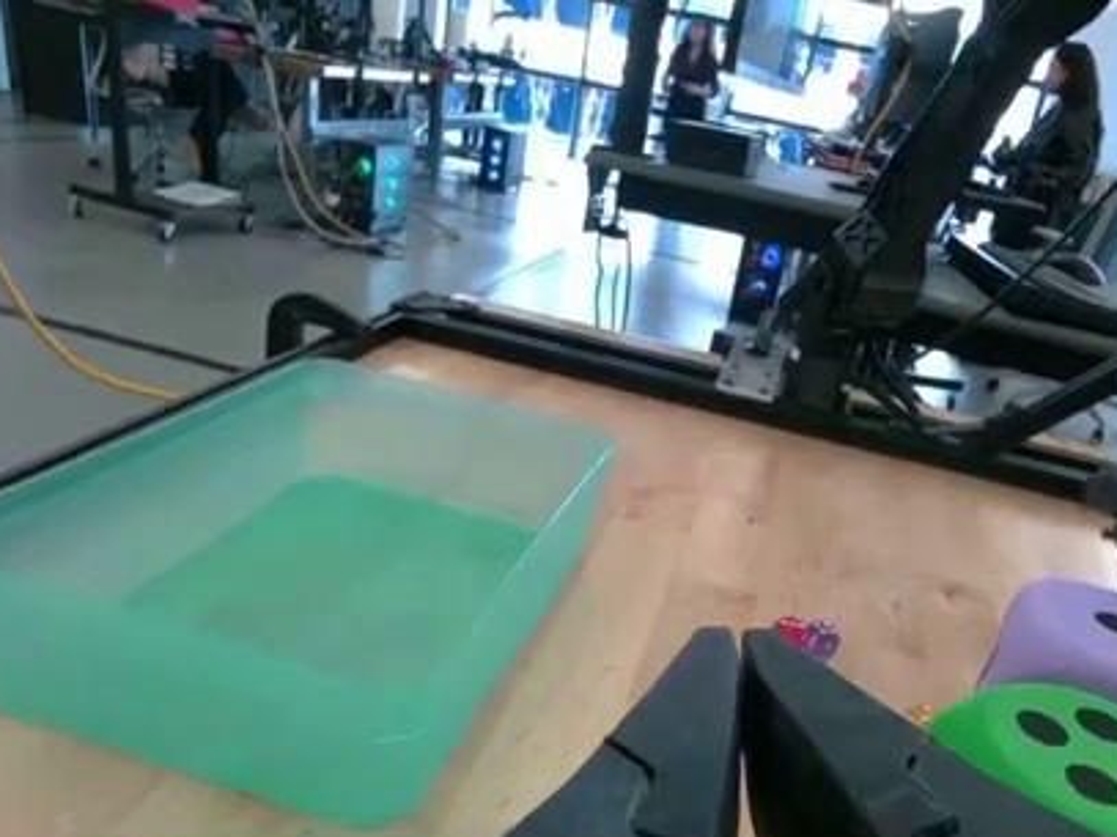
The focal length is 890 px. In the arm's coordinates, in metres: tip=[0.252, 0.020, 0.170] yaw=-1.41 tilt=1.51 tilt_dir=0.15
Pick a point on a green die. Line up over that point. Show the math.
Green die: pixel (1047, 739)
Going straight down, the gripper lands: below the picture
Error right in the picture ≈ 0.135 m
Error up in the picture ≈ 0.135 m
Picture right, in the arm's axes = (cos(yaw), sin(yaw)) = (cos(-1.41), sin(-1.41)) = (0.160, -0.987)
Picture up, in the arm's axes = (-sin(yaw), cos(yaw)) = (0.987, 0.160)
Move = error right · picture right + error up · picture up = 0.135 · (0.160, -0.987) + 0.135 · (0.987, 0.160) = (0.155, -0.112) m
Target = tip + move = (0.252, 0.020) + (0.155, -0.112) = (0.407, -0.092) m
Distance to move = √(0.155² + (-0.112)²) = 0.191 m
Already lined up (within 0.02 m)? 0.191 ≥ 0.02, so no
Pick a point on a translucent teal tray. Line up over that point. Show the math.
Translucent teal tray: pixel (248, 599)
Going straight down, the gripper lands: below the picture
Error right in the picture ≈ -0.164 m
Error up in the picture ≈ 0.256 m
Picture right, in the arm's axes = (cos(yaw), sin(yaw)) = (cos(-1.41), sin(-1.41)) = (0.160, -0.987)
Picture up, in the arm's axes = (-sin(yaw), cos(yaw)) = (0.987, 0.160)
Move = error right · picture right + error up · picture up = -0.164 · (0.160, -0.987) + 0.256 · (0.987, 0.160) = (0.226, 0.203) m
Target = tip + move = (0.252, 0.020) + (0.226, 0.203) = (0.478, 0.223) m
Distance to move = √(0.226² + 0.203²) = 0.304 m
Already lined up (within 0.02 m)? 0.304 ≥ 0.02, so no
